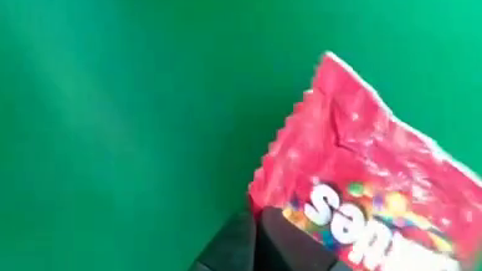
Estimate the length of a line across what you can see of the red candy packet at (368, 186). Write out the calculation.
Actual size ~ 7.3 cm
Opposite edges: (284, 126), (475, 264)
Size in pixels = sqrt((475 - 284)**2 + (264 - 126)**2) = 236 px
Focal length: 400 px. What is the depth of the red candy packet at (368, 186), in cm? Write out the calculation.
Depth = focal length * actual size / size in pixels = 400 * 7.3 / 236 = 12.4 cm
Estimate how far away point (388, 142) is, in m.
0.120
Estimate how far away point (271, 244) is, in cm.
8.2
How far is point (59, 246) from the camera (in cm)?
12.7
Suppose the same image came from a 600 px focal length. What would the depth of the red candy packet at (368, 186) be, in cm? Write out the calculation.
Depth = focal length * actual size / size in pixels = 600 * 7.3 / 236 = 18.6 cm
